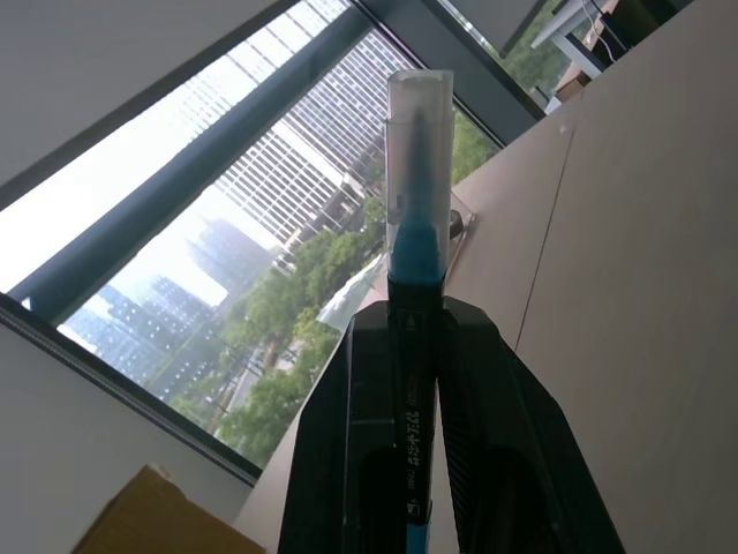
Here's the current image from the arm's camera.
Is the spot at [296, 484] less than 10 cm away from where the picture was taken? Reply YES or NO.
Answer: YES
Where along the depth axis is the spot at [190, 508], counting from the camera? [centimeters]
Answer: 33.5 cm
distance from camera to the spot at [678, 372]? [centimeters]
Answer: 19.6 cm
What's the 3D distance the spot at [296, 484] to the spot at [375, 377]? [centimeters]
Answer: 1.9 cm
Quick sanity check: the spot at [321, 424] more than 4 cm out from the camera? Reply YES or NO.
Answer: YES
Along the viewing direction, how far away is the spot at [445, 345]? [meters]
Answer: 0.081 m
